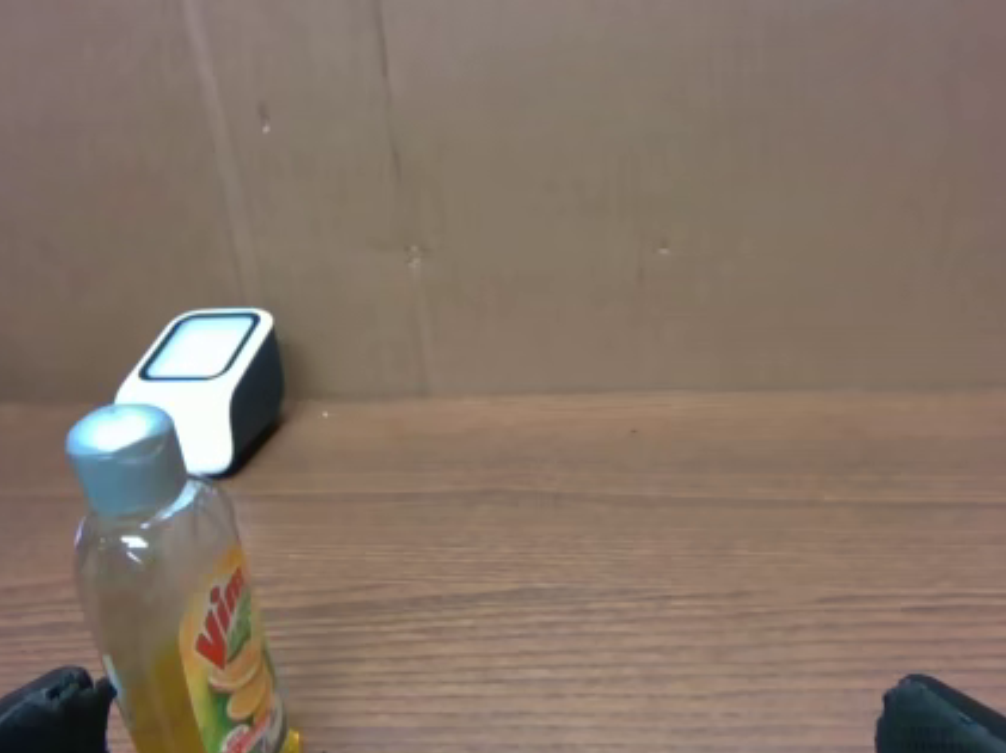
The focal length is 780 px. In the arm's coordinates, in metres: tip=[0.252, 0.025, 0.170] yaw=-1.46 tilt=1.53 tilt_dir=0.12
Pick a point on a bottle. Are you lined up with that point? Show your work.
Bottle: at (170, 610)
Where the gripper would land if lowered straight down: below the picture
Offset right in the picture ≈ -0.118 m
Offset up in the picture ≈ 0.125 m
Picture right, in the arm's axes = (cos(yaw), sin(yaw)) = (cos(-1.46), sin(-1.46)) = (0.111, -0.994)
Picture up, in the arm's axes = (-sin(yaw), cos(yaw)) = (0.994, 0.111)
Move = offset right * picture right + offset up * picture up = -0.118 * (0.111, -0.994) + 0.125 * (0.994, 0.111) = (0.111, 0.131) m
Goal = tip + move = (0.252, 0.025) + (0.111, 0.131) = (0.363, 0.156) m
Length of the move = sqrt(0.111^2 + 0.131^2) = 0.172 m
Lined up (within 0.02 m)? 0.172 >= 0.02, so no
